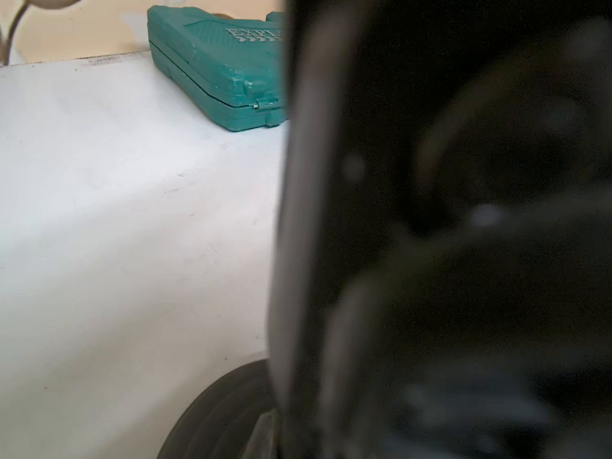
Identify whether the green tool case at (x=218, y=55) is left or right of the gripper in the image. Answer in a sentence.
To reach the green tool case at (x=218, y=55), the hand has to go left.
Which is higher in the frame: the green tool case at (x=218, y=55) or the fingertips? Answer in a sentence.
In the frame, the green tool case at (x=218, y=55) appears higher than the fingertips.
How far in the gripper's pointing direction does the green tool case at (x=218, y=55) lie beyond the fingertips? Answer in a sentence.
The remaining forward travel before the fingers are even with the green tool case at (x=218, y=55) is 0.286 meters.
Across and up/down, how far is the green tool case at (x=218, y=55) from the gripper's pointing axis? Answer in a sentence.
Move the gripper 0.087 meters to the left and 0.113 meters up.
